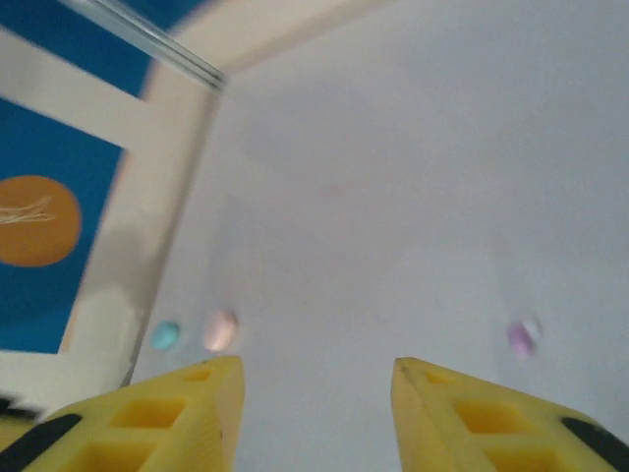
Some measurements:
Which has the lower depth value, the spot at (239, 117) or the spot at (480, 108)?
the spot at (480, 108)
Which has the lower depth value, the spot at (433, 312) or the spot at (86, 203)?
the spot at (433, 312)
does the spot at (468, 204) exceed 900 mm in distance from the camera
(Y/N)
N
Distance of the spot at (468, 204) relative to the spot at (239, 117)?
roughly 520 mm
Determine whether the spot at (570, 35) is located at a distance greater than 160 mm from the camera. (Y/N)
Y
